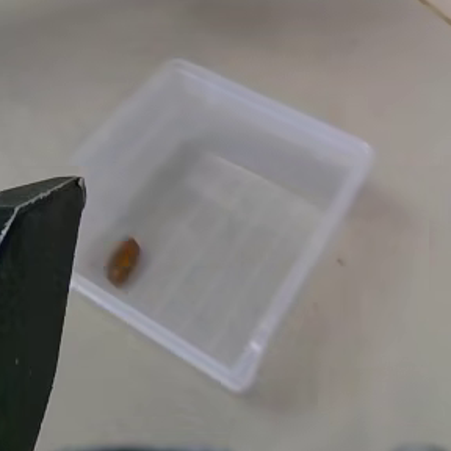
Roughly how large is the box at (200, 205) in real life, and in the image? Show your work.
Real span ~ 12.0 cm
Edges: (132, 326), (262, 95)
Span in the image = sqrt((262 - 132)**2 + (326 - 95)**2) = 265 px
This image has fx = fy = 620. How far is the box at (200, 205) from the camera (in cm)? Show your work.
Distance from the camera = focal length * real span / span in the image = 620 * 12.0 / 265 = 28.1 cm
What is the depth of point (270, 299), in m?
0.246
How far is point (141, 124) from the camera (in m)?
0.300
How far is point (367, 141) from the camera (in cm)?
29.5
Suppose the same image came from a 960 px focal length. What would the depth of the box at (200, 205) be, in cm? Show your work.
Distance from the camera = focal length * real span / span in the image = 960 * 12.0 / 265 = 43.5 cm
